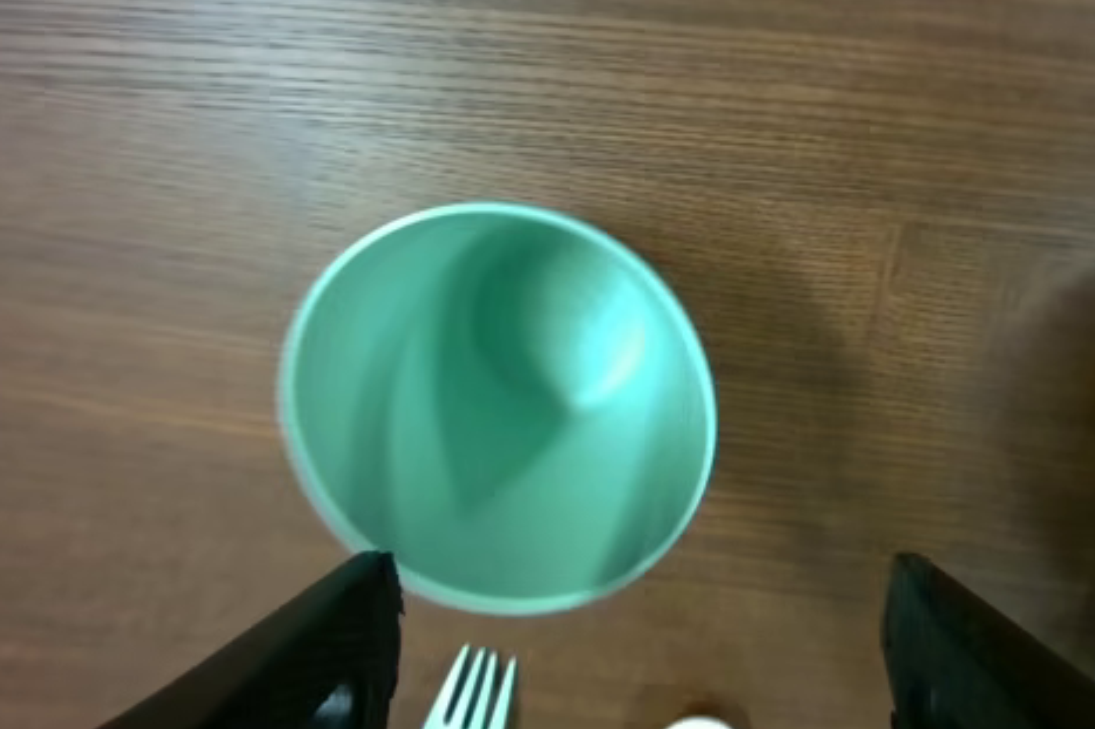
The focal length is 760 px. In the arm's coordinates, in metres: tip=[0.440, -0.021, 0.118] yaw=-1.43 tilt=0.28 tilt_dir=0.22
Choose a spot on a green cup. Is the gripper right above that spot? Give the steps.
Green cup: pixel (500, 411)
Spot straight below the gripper: (651, 396)
Gap right in the image ~ -0.042 m
Gap up in the image ~ -0.012 m
Image right, in the arm's axes = (cos(yaw), sin(yaw)) = (cos(-1.43), sin(-1.43)) = (0.140, -0.990)
Image up, in the arm's axes = (-sin(yaw), cos(yaw)) = (0.990, 0.140)
Move = gap right * image right + gap up * image up = -0.042 * (0.140, -0.990) + (-0.012) * (0.990, 0.140) = (-0.018, 0.040) m
Target = tip + move = (0.440, -0.021) + (-0.018, 0.040) = (0.422, 0.019) m
Distance to move = sqrt((-0.018)**2 + 0.040**2) = 0.044 m
Lined up (within 0.02 m)? 0.044 >= 0.02, so no
